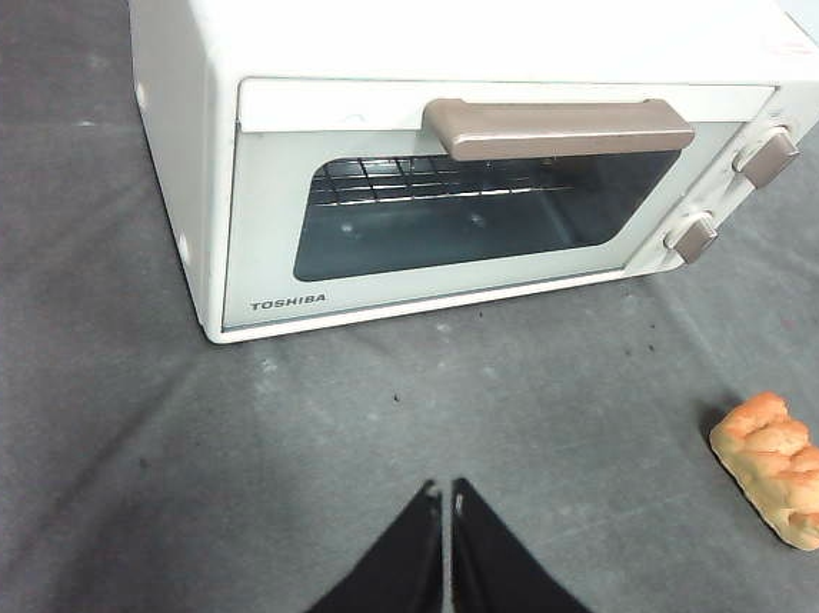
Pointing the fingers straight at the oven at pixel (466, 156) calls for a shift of 0.008 m right and 0.051 m up.
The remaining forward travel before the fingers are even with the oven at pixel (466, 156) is 0.157 m.
